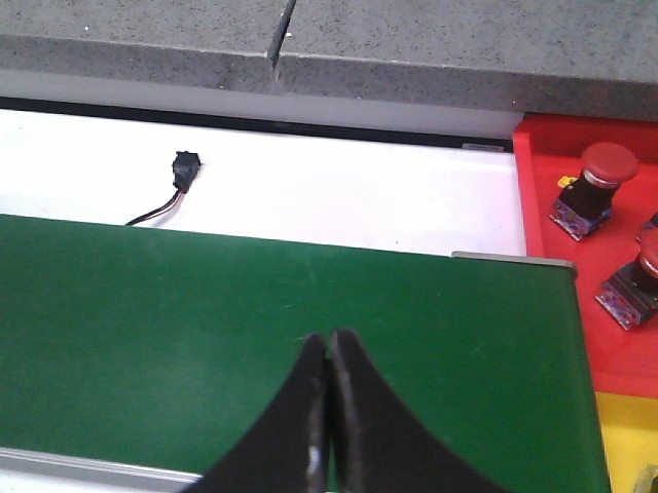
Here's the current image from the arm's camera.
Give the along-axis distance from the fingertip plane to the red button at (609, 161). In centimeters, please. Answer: 26.2 centimeters
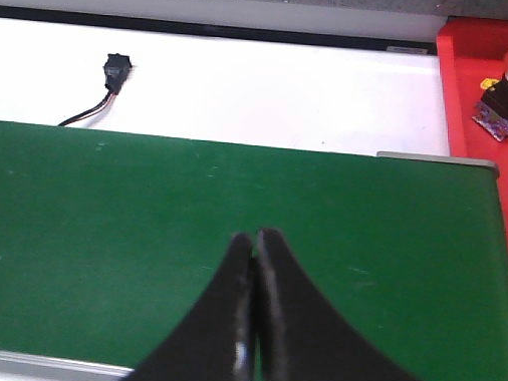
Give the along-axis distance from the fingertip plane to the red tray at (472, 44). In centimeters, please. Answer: 36.0 centimeters
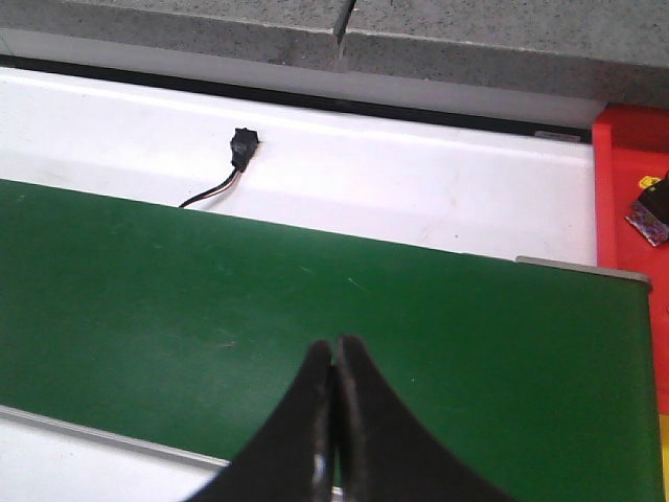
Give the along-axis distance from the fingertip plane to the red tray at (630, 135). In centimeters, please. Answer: 33.5 centimeters
